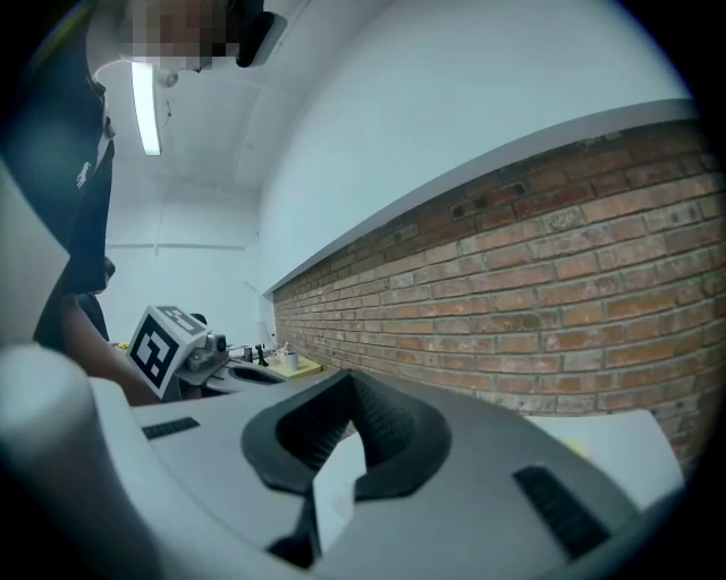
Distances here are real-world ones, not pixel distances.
The direct distance between the spot at pixel 314,178 and the spot at pixel 261,138 works out to 1.3 m.
The direct distance between the spot at pixel 284,188 and the spot at pixel 373,187 works out to 1.1 m.
The direct distance between the spot at pixel 394,147 and the spot at pixel 307,303 works out to 1.1 m.
Relative to the camera, the spot at pixel 394,147 sits at a depth of 0.5 m.
The spot at pixel 284,188 has a depth from the camera of 1.3 m.
From the viewpoint of this photo, the spot at pixel 314,178 is 0.9 m away.
The spot at pixel 261,138 has a depth from the camera of 1.3 m.
